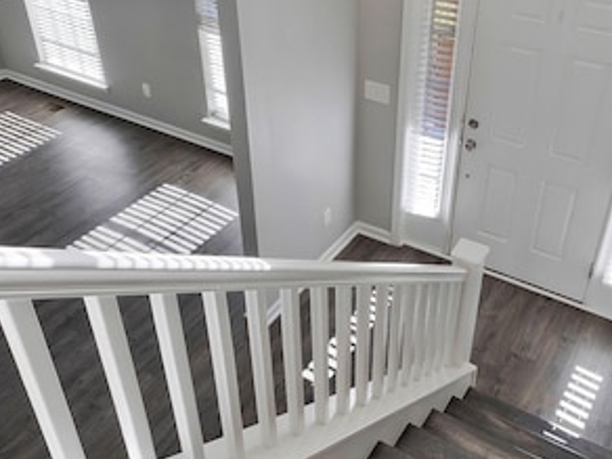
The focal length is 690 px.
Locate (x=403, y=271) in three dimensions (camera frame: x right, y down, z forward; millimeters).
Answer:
(323, 144, 2282)

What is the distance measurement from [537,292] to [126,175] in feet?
11.1

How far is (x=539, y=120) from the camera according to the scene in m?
4.07

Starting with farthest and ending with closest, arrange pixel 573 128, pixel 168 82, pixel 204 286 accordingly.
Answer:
pixel 168 82, pixel 573 128, pixel 204 286

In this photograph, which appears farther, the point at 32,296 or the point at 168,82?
the point at 168,82

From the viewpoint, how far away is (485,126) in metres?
4.28

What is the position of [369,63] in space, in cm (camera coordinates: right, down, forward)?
(40, -101, 444)

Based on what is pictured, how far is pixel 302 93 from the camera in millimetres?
3923

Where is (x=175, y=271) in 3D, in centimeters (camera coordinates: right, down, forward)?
(-23, 8, 122)

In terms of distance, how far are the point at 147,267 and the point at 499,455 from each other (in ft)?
6.97

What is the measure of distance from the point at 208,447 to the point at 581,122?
3119 mm

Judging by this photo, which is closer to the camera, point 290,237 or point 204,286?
point 204,286

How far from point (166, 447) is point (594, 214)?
110 inches

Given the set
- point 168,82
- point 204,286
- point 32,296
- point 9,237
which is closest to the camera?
point 32,296

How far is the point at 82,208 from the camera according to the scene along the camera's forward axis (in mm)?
5355

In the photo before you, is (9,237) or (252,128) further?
(9,237)

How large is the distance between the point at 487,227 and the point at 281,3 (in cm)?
202

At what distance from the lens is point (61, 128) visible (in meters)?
6.44

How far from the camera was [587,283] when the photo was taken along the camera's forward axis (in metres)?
4.33

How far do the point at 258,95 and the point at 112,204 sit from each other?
230 centimetres

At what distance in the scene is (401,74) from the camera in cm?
434

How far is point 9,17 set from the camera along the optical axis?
6.84m

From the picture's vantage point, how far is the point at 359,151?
482 centimetres
